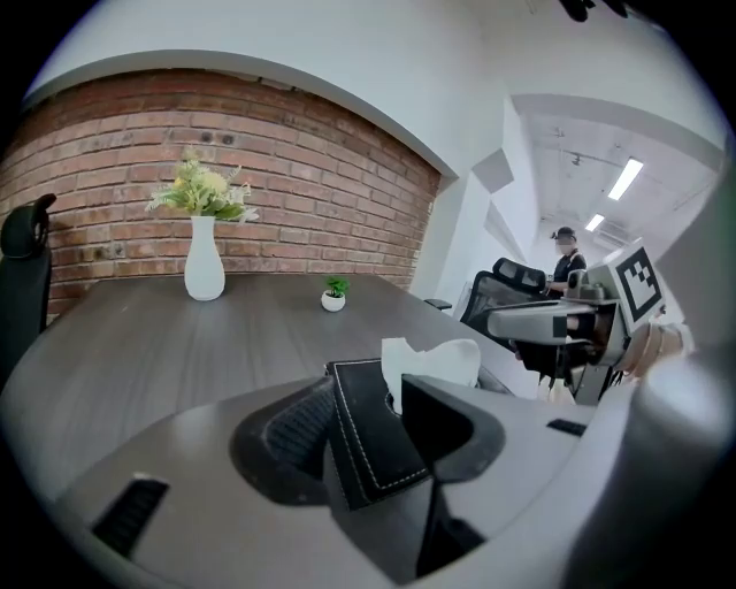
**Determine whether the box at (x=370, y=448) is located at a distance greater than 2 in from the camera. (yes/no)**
Yes

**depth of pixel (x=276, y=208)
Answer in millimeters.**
Somewhere near 533 mm.

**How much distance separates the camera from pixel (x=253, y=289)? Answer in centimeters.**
The camera is 46.4 cm from pixel (x=253, y=289).

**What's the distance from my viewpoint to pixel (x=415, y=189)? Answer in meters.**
0.868 m, roughly.

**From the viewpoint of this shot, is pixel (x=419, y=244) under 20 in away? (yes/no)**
No

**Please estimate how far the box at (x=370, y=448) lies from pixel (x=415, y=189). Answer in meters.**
Roughly 1.067 m.

